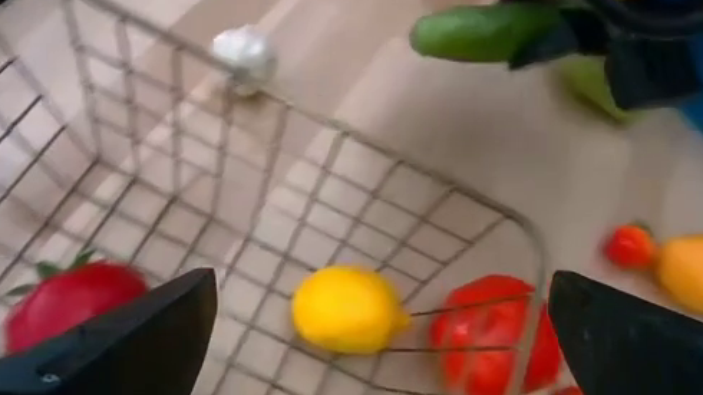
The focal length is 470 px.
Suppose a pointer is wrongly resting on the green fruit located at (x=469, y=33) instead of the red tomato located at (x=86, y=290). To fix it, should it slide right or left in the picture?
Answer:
left
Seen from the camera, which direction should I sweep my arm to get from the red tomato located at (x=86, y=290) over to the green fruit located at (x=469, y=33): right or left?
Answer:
right
